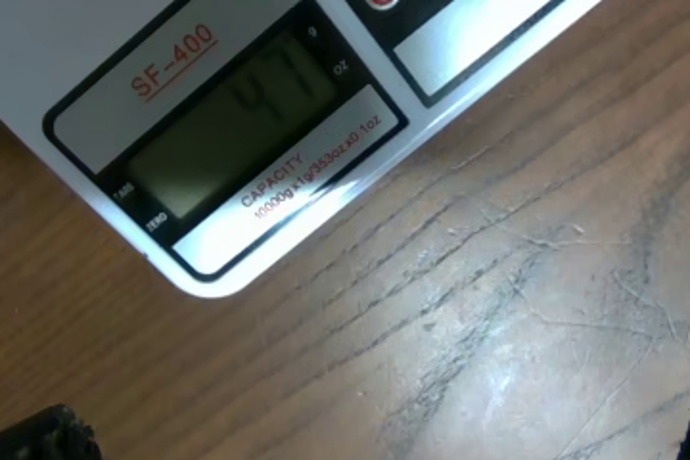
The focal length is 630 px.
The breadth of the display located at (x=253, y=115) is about 2 cm.
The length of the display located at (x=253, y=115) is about 5 cm.
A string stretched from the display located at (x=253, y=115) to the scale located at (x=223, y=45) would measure 2 cm.
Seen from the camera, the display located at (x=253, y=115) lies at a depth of 15 cm.
